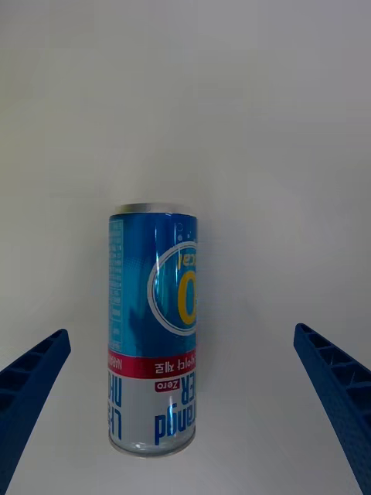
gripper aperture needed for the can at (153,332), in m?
0.049
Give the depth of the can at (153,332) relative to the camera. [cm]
15.8
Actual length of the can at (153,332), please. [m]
0.132
